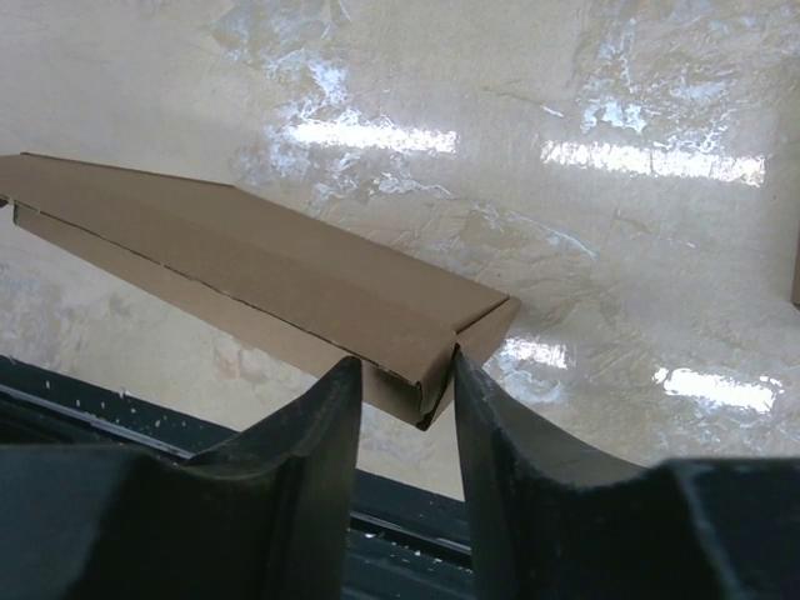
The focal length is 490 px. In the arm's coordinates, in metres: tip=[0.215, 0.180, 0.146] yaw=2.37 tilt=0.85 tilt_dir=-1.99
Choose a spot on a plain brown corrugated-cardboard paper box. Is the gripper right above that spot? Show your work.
Plain brown corrugated-cardboard paper box: at (301, 288)
Where the gripper would land: (405, 366)
Offset right in the image ~ -0.040 m
Offset up in the image ~ 0.022 m
Image right, in the arm's axes = (cos(yaw), sin(yaw)) = (cos(2.37), sin(2.37)) = (-0.717, 0.697)
Image up, in the arm's axes = (-sin(yaw), cos(yaw)) = (-0.697, -0.717)
Move = offset right * image right + offset up * image up = -0.040 * (-0.717, 0.697) + 0.022 * (-0.697, -0.717) = (0.013, -0.044) m
Target = tip + move = (0.215, 0.180) + (0.013, -0.044) = (0.228, 0.136) m
Distance to move = sqrt(0.013**2 + (-0.044)**2) = 0.046 m
Lined up (within 0.02 m)? 0.046 >= 0.02, so no
